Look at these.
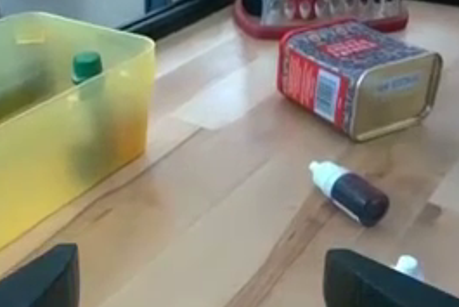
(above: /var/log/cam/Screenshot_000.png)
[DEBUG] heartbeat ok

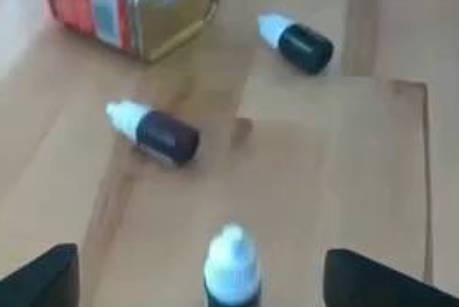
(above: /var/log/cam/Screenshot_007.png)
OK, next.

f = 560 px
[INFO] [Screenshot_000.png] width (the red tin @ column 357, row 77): 101 mm
